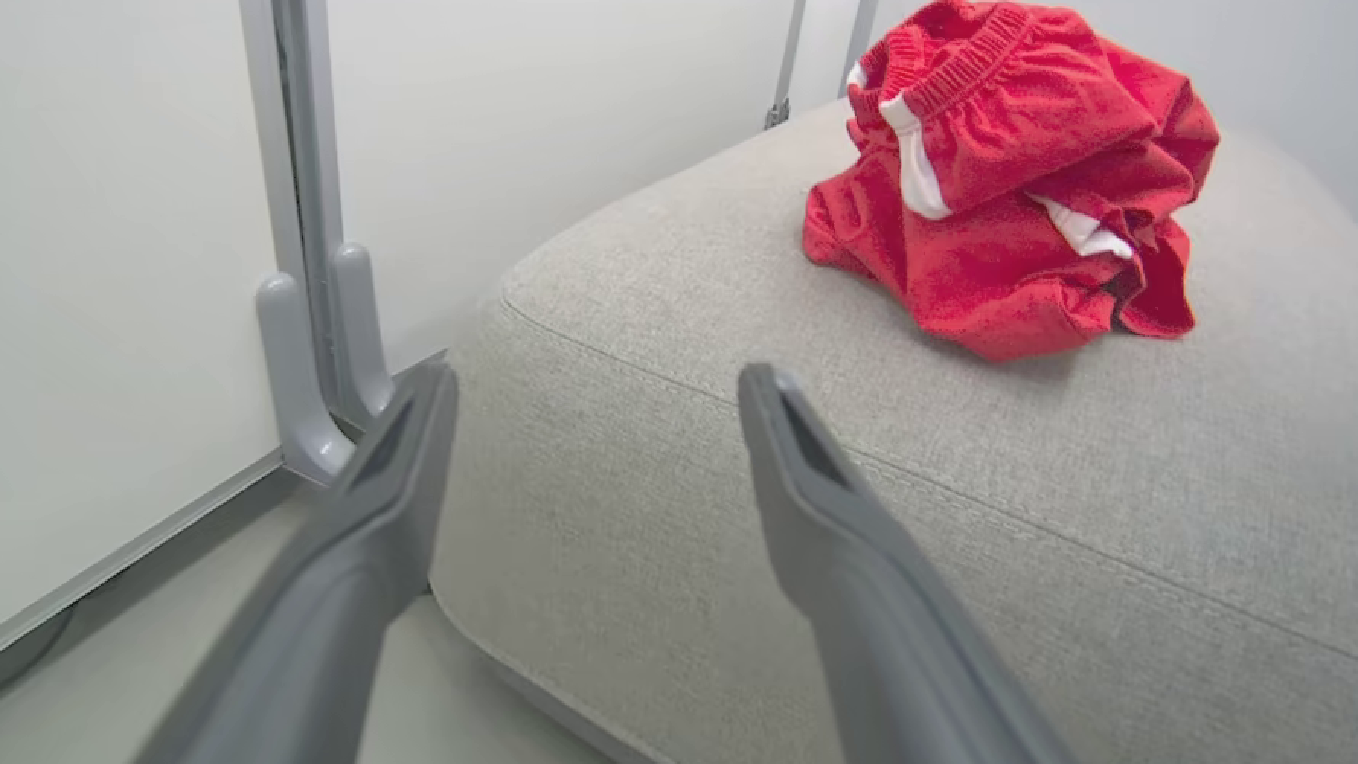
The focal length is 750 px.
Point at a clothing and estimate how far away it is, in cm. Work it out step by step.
Position in the image: (1003, 174)
Edge pixels: (987, 358), (1036, 5)
Span in pixels = √((1036 - 987)² + (358 - 5)²) = 356 px
Actual span ≈ 15.7 cm
Distance from the camera = focal length · actual span / span in pixels = 750 · 15.7 / 356 = 33.1 cm
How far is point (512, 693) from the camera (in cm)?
56.3
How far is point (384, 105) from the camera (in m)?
0.64
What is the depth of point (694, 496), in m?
0.33
